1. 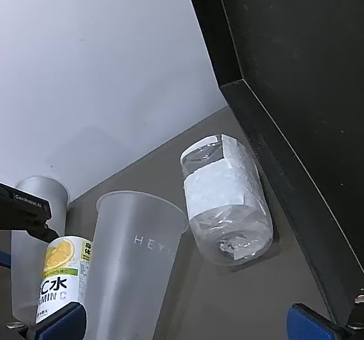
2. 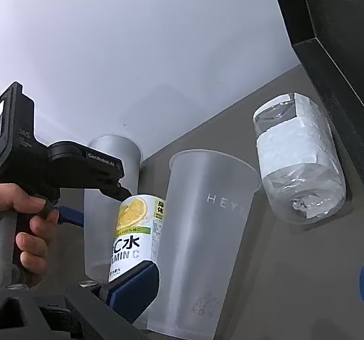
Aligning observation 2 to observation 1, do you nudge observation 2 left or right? Left.
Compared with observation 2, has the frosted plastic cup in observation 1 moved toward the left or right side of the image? Left.
